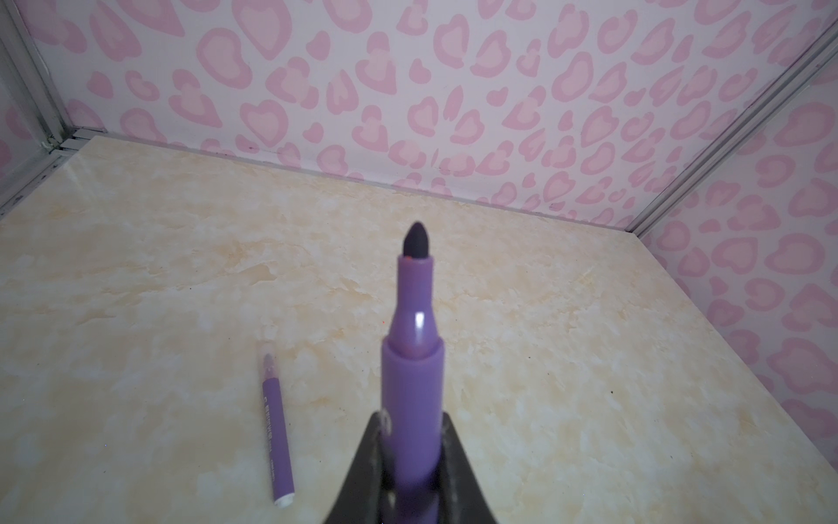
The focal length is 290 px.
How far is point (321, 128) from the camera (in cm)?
51.3
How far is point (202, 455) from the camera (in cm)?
24.4
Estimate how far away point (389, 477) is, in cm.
6.8
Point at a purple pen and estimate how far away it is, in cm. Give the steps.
Position in the image: (411, 346)
Opposite edges: (381, 372), (443, 374)
Span in pixels = √((443 − 381)² + (374 − 372)²) = 62 px
Actual span ≈ 1.4 cm
Depth = focal length × actual span ÷ span in pixels = 290 × 1.4 ÷ 62 = 6.5 cm
